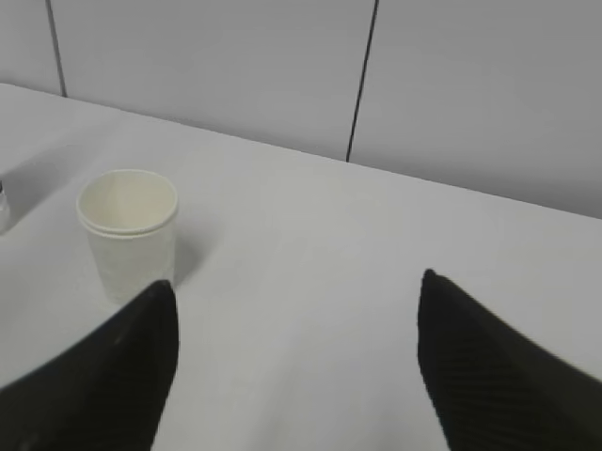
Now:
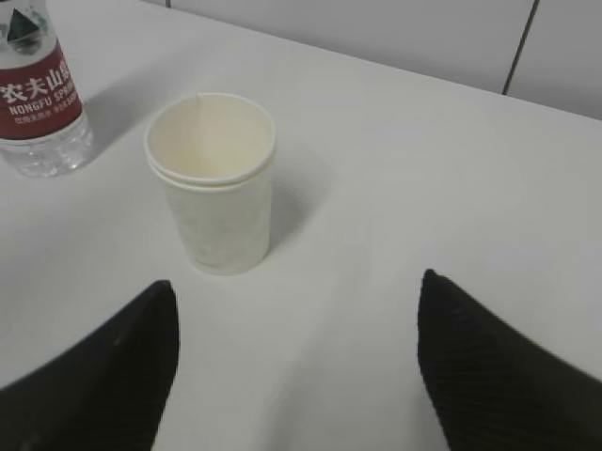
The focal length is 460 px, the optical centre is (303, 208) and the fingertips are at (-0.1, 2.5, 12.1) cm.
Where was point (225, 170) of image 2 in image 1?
[139, 223]
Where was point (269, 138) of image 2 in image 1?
[173, 199]
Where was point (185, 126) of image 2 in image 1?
[106, 192]
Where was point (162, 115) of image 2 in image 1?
[88, 185]
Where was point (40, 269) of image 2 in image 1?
out of view
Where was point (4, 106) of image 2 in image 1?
out of view
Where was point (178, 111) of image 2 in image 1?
[99, 182]
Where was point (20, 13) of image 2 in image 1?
out of view
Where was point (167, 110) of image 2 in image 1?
[92, 182]
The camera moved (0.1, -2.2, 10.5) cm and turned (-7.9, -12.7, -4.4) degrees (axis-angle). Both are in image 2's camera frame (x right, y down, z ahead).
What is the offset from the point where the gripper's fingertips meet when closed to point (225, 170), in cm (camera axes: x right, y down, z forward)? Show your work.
Same point in image 1: (139, 223)
Lens distortion: small, but there's too little parallax to triangulate reliably
Estimated depth ~ 28.6 cm
Right of the camera = (x - centre x) * depth / focal length = (225 - 303) * 28.6 / 460 = -4.8 cm
Down from the camera = (y - centre y) * depth / focal length = (170 - 208) * 28.6 / 460 = -2.4 cm
From the fingertips = (right, down, depth) - fingertips = (-4.8, -2.4, 28.6) - (-0.1, 2.5, 12.1) = (-4.7, -4.9, 16.5) cm
Would closing now pinch that exact spot? no
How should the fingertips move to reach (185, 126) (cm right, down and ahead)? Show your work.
Same point in image 1: (106, 192)
Lens distortion: small
Without the rotation = (106, 192) rotated by (7.9, 12.7, 4.4) degrees = (220, 120)
Parallax in x = 220 - 185 = 35 px
Pixels from centre = 220 - 303 = -83 px
Depth = (focal length * move right - pixels from centre * move ahead) / parallax = (460 * 0.1 - (-83) * 10.5) / 35 = (46 - (-871.5)) / 35 = 917.5 / 35 = 26.2 cm
Right of the camera = (x - centre x) * depth / focal length = (185 - 303) * 26.2 / 460 = -6.7 cm
Down from the camera = (y - centre y) * depth / focal length = (126 - 208) * 26.2 / 460 = -4.7 cm
From the fingertips = (right, down, depth) - fingertips = (-6.7, -4.7, 26.2) - (-0.1, 2.5, 12.1) = (-6.6, -7.2, 14.1) cm
Would closing now pinch that exact spot? no
